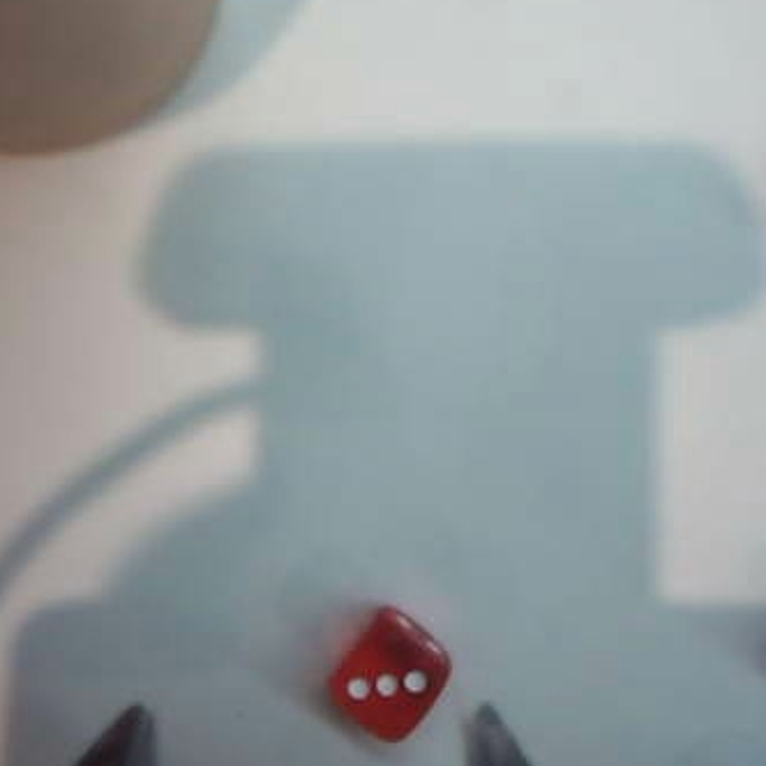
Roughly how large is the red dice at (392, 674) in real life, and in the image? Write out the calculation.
Actual size ≈ 1.4 cm
Endpoints: (357, 723), (424, 632)
Size in pixels = √((424 − 357)² + (723 − 632)²) = 113 px
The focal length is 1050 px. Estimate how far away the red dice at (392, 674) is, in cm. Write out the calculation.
Depth = focal length × actual size / size in pixels = 1050 × 1.4 / 113 = 13.0 cm
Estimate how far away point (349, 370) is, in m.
0.15
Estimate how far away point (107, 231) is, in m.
0.15
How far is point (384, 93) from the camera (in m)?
0.15
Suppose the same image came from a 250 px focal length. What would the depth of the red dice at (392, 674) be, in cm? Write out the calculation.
Depth = focal length × actual size / size in pixels = 250 × 1.4 / 113 = 3.1 cm
